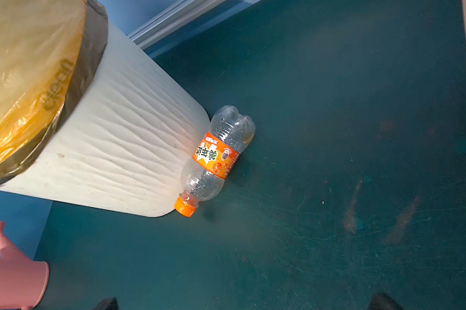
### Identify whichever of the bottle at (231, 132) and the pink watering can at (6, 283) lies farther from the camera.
pink watering can

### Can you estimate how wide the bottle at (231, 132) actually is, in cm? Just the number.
5.2

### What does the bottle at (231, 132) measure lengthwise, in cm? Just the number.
15.2

